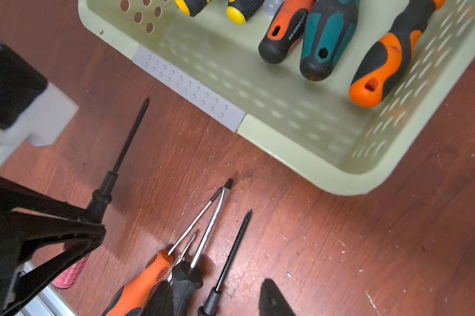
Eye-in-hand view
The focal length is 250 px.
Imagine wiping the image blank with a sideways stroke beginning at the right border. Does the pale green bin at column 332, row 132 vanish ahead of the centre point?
Yes
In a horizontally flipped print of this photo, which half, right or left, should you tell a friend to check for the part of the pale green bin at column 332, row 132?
Left
